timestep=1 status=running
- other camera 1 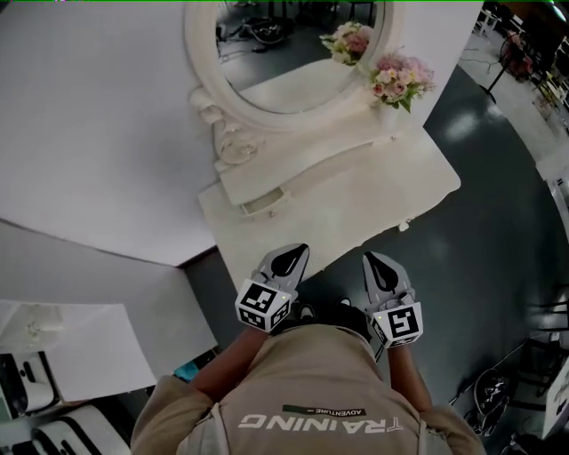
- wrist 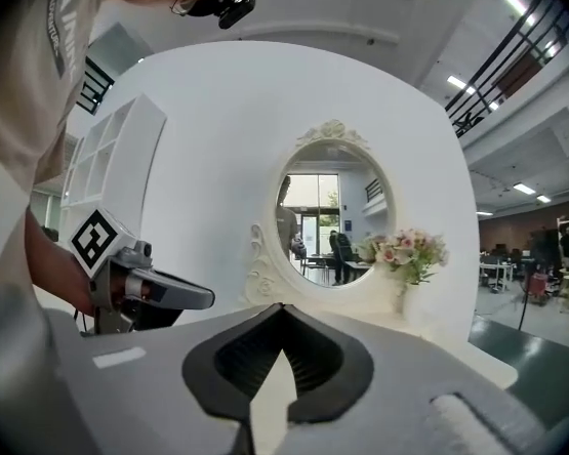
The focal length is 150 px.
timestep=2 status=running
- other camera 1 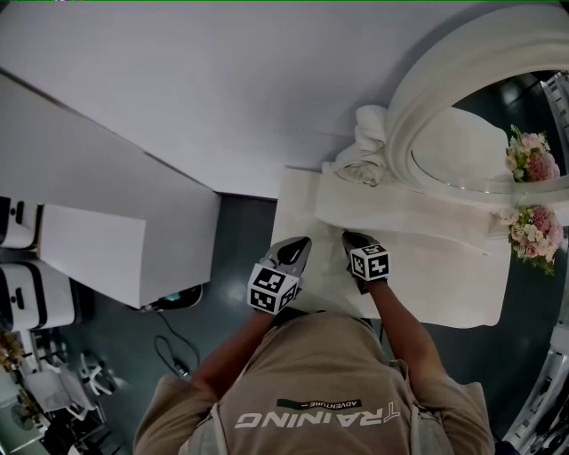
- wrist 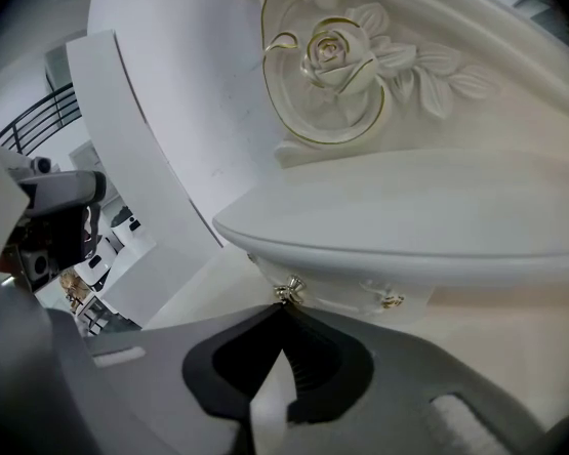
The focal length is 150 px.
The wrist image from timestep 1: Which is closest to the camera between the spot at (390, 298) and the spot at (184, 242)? spot at (390, 298)
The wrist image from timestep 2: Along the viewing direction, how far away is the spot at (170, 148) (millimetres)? 493
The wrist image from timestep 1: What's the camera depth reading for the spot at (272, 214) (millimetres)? 549
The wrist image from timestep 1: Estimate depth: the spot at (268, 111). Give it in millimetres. 665
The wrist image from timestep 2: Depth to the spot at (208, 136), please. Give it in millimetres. 330
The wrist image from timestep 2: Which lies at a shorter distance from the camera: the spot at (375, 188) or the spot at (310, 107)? spot at (375, 188)
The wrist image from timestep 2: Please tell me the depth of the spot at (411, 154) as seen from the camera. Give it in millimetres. 102
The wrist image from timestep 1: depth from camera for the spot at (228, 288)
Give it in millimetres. 600
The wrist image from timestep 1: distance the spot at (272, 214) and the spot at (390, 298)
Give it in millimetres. 530
